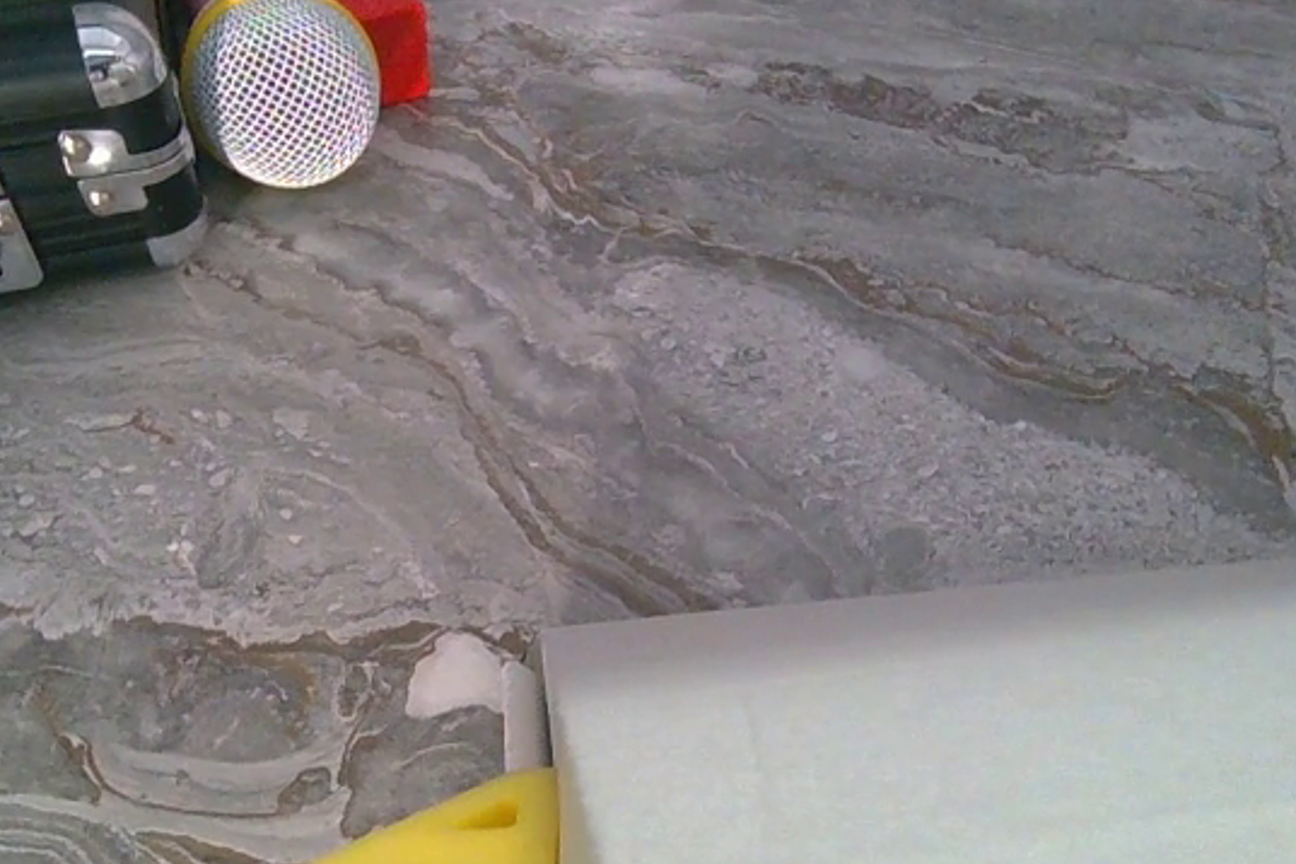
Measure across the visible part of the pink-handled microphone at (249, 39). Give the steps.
Real span ≈ 4.4 cm
Opposite edges: (186, 48), (361, 24)
Span in the image = √((361 - 186)² + (48 - 24)²) = 177 px
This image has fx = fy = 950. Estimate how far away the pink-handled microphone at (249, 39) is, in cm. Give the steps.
Distance from the camera = focal length × real span / span in the image = 950 × 4.4 / 177 = 23.6 cm
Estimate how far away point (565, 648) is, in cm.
17.8
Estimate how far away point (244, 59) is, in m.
0.230
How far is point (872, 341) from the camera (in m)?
0.240
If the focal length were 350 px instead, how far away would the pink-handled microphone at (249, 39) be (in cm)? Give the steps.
Distance from the camera = focal length × real span / span in the image = 350 × 4.4 / 177 = 8.7 cm
